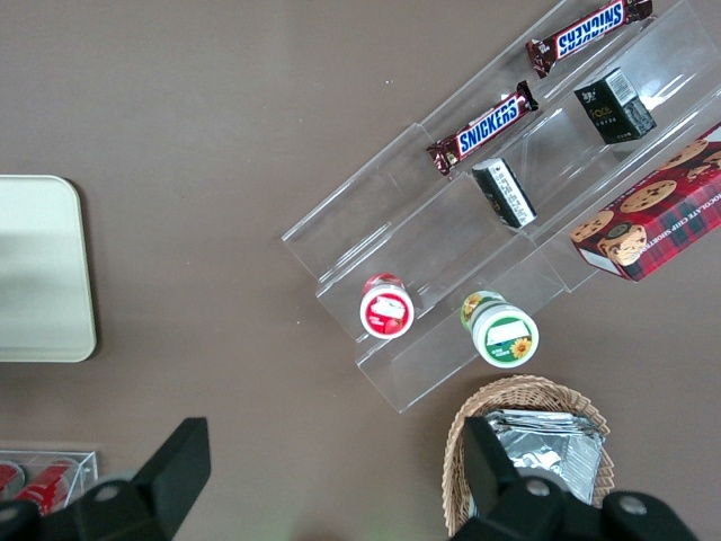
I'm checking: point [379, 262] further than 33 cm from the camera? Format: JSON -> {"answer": true}
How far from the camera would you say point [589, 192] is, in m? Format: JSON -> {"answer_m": 0.450}
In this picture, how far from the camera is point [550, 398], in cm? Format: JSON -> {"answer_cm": 61.6}
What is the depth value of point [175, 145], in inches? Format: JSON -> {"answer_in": 22.5}
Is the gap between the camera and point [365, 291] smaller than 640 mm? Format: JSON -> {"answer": true}
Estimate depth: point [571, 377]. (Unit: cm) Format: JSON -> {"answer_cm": 63.9}
